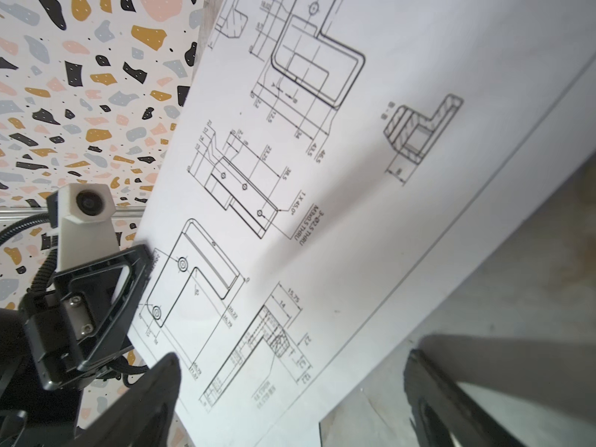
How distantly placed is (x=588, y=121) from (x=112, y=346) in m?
0.25

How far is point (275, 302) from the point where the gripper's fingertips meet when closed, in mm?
34

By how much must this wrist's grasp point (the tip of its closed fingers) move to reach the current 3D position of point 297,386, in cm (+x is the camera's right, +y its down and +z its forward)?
(0.2, 2.6, 3.0)

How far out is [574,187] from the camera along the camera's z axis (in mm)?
61

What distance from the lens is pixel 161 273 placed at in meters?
0.16

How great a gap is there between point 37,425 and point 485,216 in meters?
0.35

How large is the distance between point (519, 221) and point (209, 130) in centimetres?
13.9

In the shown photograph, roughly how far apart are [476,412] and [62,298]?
0.23m

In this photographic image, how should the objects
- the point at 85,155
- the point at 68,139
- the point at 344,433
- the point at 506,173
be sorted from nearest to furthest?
the point at 506,173 < the point at 344,433 < the point at 68,139 < the point at 85,155

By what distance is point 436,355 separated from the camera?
0.301 ft

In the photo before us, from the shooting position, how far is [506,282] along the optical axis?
0.07 meters

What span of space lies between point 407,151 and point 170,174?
5.47 inches

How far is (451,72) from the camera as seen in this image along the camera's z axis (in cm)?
7.5

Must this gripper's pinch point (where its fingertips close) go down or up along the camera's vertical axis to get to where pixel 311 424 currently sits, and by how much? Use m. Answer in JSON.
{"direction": "down", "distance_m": 0.045}

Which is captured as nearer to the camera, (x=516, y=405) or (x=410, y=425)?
(x=516, y=405)

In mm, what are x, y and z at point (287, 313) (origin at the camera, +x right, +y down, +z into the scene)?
(-5, 41, 122)

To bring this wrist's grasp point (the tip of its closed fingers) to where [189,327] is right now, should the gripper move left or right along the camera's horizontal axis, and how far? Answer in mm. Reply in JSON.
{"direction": "left", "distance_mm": 64}

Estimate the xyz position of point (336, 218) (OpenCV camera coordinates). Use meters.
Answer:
(0.016, -0.002, 0.103)

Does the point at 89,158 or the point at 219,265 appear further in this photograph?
the point at 89,158

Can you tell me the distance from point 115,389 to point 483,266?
3.269 feet

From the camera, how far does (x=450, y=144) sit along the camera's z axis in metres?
0.08

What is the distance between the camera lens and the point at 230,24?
0.412 feet

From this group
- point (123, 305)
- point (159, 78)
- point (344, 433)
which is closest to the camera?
point (344, 433)

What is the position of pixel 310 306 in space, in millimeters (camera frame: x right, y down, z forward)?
(6, 35, 115)

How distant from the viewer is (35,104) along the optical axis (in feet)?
1.61

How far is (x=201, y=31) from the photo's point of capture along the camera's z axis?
0.39m

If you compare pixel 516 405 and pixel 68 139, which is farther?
pixel 68 139
